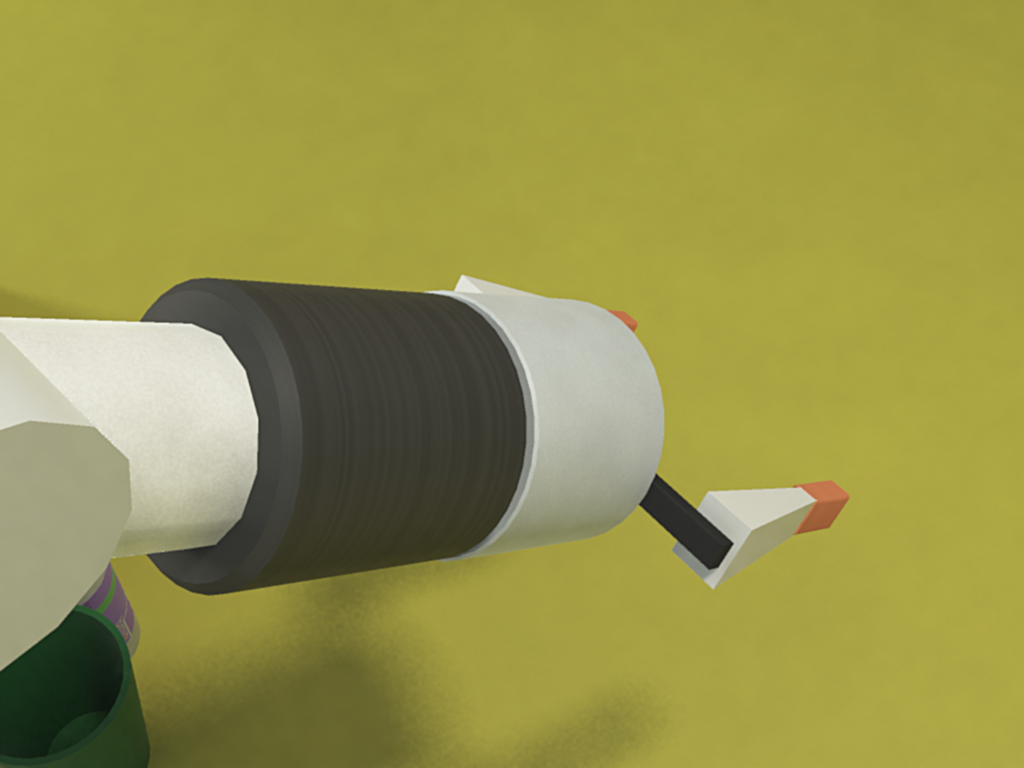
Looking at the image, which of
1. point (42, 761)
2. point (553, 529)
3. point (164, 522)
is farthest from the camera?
point (42, 761)

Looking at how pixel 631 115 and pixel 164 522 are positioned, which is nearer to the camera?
pixel 164 522

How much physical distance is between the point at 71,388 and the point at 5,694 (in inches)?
15.04

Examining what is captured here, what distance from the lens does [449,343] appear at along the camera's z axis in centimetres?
30.6

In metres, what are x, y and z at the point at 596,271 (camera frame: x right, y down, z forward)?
(0.054, -0.071, 0.800)

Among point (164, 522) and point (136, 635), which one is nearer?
point (164, 522)

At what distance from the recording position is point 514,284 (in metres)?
0.791

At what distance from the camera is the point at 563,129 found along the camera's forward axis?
2.874 ft

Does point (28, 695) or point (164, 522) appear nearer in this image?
point (164, 522)

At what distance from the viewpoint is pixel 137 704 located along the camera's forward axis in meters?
0.559

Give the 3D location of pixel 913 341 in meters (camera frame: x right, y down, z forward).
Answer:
(0.246, -0.026, 0.773)

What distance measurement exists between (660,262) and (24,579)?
24.24 inches

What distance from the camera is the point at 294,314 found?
277 mm

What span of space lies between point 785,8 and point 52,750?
724mm

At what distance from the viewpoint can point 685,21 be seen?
0.949 metres

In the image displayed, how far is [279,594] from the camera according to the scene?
66.1 cm

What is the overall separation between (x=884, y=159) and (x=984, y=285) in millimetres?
121

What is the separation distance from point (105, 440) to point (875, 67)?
2.674ft

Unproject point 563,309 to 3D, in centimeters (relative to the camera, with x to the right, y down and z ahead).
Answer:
(1.5, -2.1, 35.8)

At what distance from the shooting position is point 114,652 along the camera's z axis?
56.2 centimetres

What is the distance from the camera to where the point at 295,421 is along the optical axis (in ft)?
0.861

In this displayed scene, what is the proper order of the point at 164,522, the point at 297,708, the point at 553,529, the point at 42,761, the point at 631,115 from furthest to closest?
the point at 631,115 > the point at 297,708 > the point at 42,761 > the point at 553,529 > the point at 164,522

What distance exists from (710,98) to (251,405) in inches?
27.29
